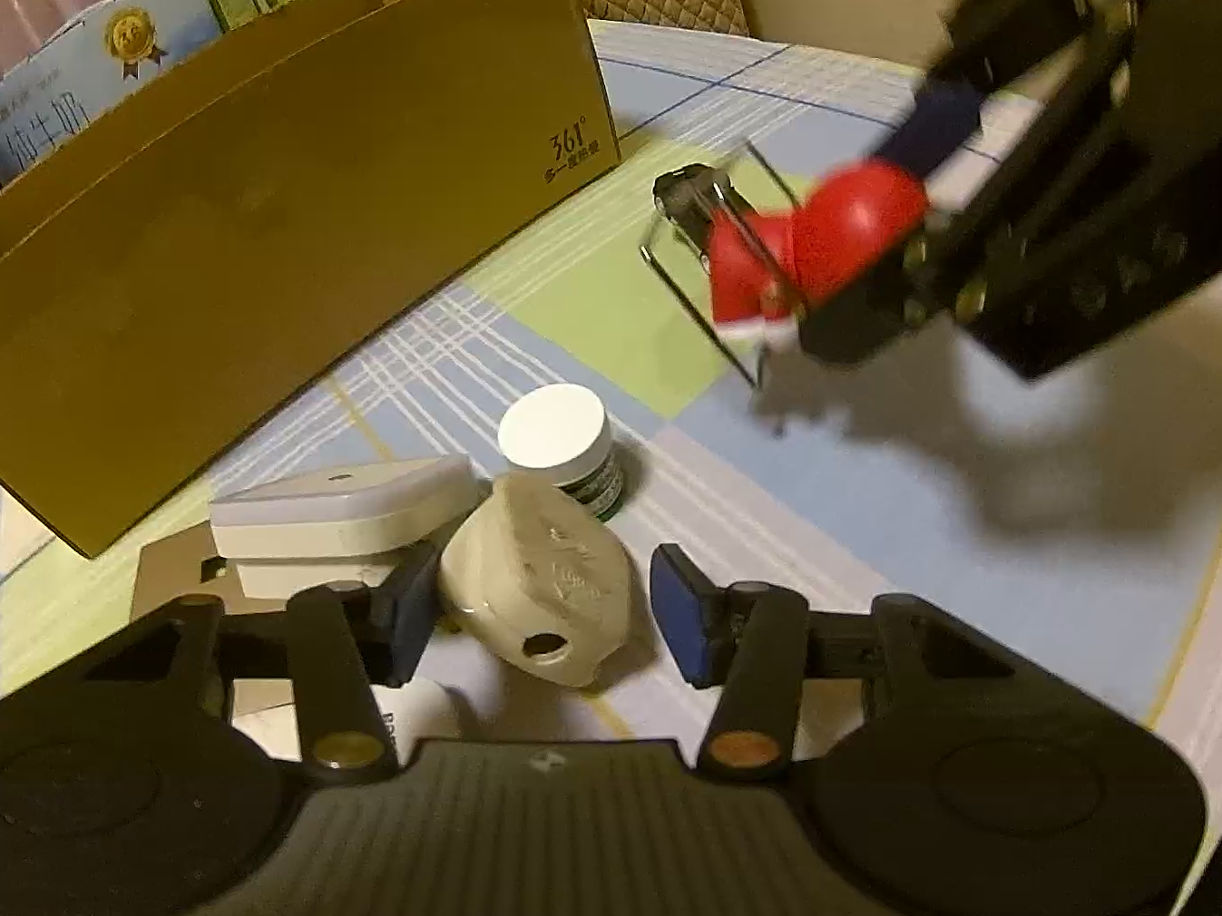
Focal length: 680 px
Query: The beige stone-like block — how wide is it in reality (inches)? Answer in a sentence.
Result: The estimated width of the beige stone-like block is 1.9 inches.
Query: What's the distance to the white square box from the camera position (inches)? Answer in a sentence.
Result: The white square box is at a depth of 5.8 inches.
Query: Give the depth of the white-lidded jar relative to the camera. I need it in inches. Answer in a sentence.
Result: The image puts the white-lidded jar at a depth of 7.1 inches.
